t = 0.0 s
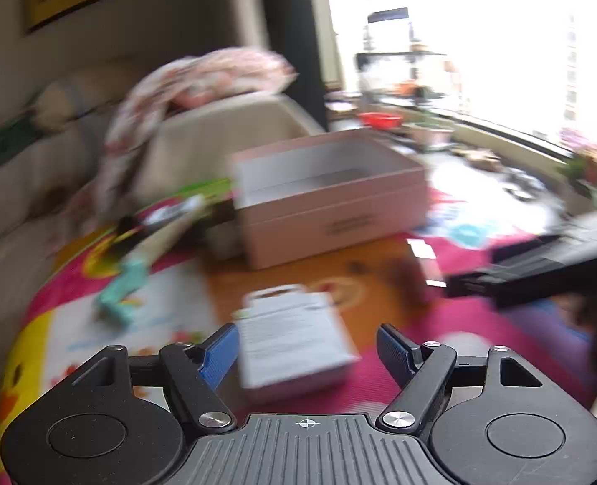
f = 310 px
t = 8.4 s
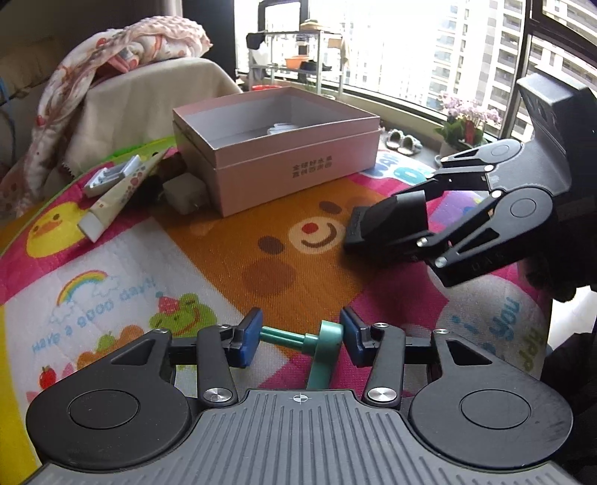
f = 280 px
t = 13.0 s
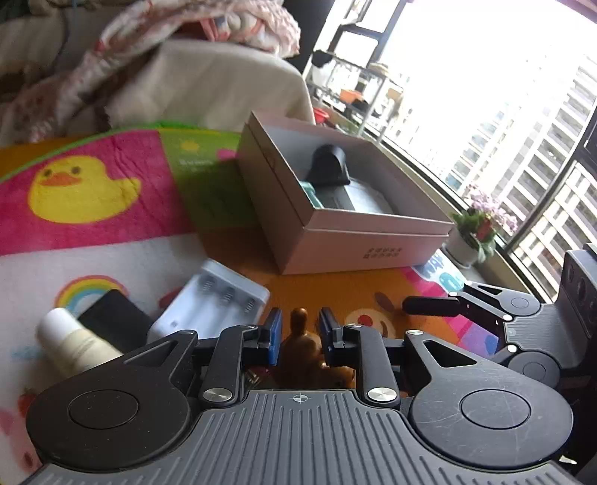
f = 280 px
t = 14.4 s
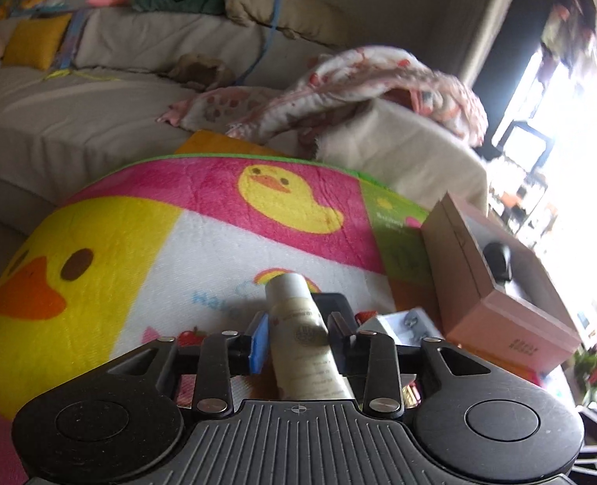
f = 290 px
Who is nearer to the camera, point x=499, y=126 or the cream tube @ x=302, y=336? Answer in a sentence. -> From the camera's viewpoint, the closer of point x=499, y=126 and the cream tube @ x=302, y=336 is the cream tube @ x=302, y=336.
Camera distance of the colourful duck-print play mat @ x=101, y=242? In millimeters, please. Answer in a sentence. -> The distance between the lens and the colourful duck-print play mat @ x=101, y=242 is 170 millimetres.
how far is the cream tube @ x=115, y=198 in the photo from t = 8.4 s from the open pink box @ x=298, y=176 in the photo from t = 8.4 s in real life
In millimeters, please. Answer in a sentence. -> distance from the open pink box @ x=298, y=176 in the photo from t = 8.4 s to the cream tube @ x=115, y=198 in the photo from t = 8.4 s is roughly 181 millimetres
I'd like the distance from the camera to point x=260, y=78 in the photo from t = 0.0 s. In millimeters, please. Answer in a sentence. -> The range from the camera to point x=260, y=78 in the photo from t = 0.0 s is 583 millimetres.
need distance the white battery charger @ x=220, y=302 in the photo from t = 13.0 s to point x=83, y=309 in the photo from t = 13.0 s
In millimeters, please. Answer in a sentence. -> Between the white battery charger @ x=220, y=302 in the photo from t = 13.0 s and point x=83, y=309 in the photo from t = 13.0 s, the distance is 91 millimetres.
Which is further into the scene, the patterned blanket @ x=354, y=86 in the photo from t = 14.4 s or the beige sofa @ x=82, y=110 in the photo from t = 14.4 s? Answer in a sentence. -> In terms of distance to the camera, between the patterned blanket @ x=354, y=86 in the photo from t = 14.4 s and the beige sofa @ x=82, y=110 in the photo from t = 14.4 s the larger belongs to the beige sofa.
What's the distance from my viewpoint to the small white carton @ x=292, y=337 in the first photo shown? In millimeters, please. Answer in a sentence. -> The estimated depth of the small white carton @ x=292, y=337 in the first photo shown from the camera is 194 millimetres.
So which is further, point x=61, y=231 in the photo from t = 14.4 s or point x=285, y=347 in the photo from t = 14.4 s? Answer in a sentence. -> Of point x=61, y=231 in the photo from t = 14.4 s and point x=285, y=347 in the photo from t = 14.4 s, the more remote from the camera is point x=61, y=231 in the photo from t = 14.4 s.
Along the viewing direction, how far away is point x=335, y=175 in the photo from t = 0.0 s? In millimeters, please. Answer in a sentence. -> Point x=335, y=175 in the photo from t = 0.0 s sits 466 millimetres from the camera.
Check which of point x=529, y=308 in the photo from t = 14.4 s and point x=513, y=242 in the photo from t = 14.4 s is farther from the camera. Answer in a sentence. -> Depth comparison of point x=529, y=308 in the photo from t = 14.4 s and point x=513, y=242 in the photo from t = 14.4 s: the farther is point x=513, y=242 in the photo from t = 14.4 s.
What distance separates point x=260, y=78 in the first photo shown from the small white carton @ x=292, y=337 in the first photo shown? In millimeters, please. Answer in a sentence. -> The distance separating point x=260, y=78 in the first photo shown and the small white carton @ x=292, y=337 in the first photo shown is roughly 564 millimetres.
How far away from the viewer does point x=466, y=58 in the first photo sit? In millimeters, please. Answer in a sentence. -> Measured from the camera, point x=466, y=58 in the first photo is 1844 millimetres away.
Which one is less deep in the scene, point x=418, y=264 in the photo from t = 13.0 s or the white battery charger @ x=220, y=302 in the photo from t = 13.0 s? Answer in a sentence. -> Of point x=418, y=264 in the photo from t = 13.0 s and the white battery charger @ x=220, y=302 in the photo from t = 13.0 s, the shallower in depth is the white battery charger @ x=220, y=302 in the photo from t = 13.0 s.
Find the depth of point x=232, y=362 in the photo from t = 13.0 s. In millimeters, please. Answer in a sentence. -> From the lens, point x=232, y=362 in the photo from t = 13.0 s is about 74 millimetres away.
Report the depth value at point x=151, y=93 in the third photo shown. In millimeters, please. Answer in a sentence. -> Point x=151, y=93 in the third photo shown sits 296 millimetres from the camera.
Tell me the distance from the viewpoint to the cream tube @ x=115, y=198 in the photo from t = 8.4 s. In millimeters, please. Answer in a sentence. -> The camera sees the cream tube @ x=115, y=198 in the photo from t = 8.4 s at a depth of 222 millimetres.
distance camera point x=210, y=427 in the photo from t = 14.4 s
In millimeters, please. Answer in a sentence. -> Measured from the camera, point x=210, y=427 in the photo from t = 14.4 s is 52 millimetres away.
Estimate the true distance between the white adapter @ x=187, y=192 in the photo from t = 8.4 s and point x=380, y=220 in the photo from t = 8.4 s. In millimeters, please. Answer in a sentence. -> The distance from the white adapter @ x=187, y=192 in the photo from t = 8.4 s to point x=380, y=220 in the photo from t = 8.4 s is 173 millimetres.
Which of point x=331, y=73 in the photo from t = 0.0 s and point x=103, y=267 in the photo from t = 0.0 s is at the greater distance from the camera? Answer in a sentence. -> Out of point x=331, y=73 in the photo from t = 0.0 s and point x=103, y=267 in the photo from t = 0.0 s, the one further from the camera is point x=331, y=73 in the photo from t = 0.0 s.
